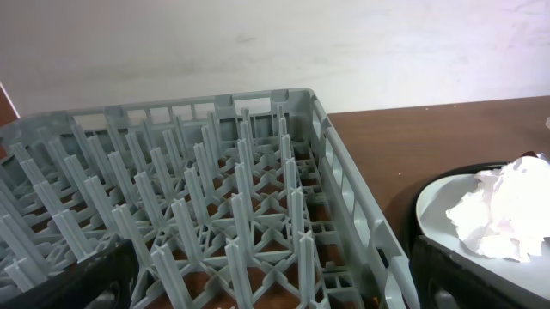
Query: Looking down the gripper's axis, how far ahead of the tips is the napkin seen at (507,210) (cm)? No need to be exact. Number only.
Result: 15
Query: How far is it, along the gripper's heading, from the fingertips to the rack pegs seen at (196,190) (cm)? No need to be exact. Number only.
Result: 20
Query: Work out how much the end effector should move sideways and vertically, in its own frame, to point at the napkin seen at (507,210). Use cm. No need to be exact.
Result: right by 23, then down by 10
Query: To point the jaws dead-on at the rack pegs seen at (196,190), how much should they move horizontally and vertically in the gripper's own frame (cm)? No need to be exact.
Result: left by 9, then down by 11
